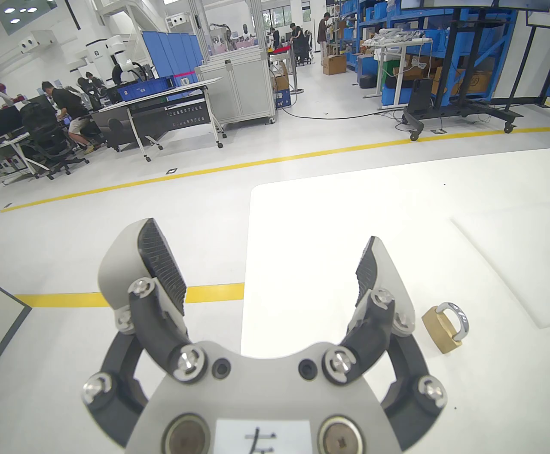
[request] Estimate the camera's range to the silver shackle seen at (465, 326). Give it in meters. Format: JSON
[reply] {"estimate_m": 0.19}
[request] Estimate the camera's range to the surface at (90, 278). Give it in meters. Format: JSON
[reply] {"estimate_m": 1.48}
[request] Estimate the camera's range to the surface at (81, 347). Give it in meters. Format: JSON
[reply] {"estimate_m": 1.11}
